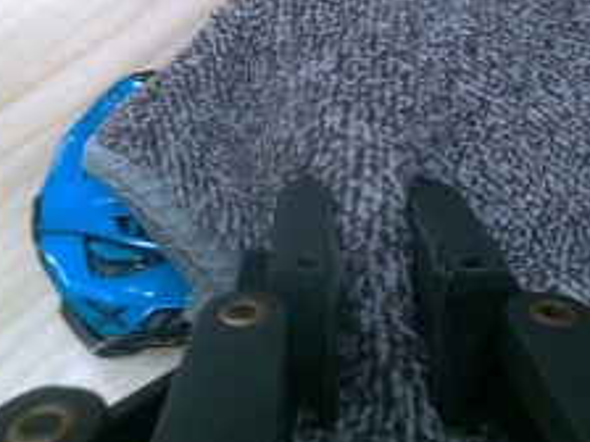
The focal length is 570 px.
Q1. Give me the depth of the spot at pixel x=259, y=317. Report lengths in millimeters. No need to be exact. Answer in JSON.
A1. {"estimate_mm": 69}

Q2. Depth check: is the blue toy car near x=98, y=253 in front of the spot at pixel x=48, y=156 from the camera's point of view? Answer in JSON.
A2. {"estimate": true}

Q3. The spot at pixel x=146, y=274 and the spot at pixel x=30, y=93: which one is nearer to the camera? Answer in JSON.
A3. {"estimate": "spot at pixel x=146, y=274"}

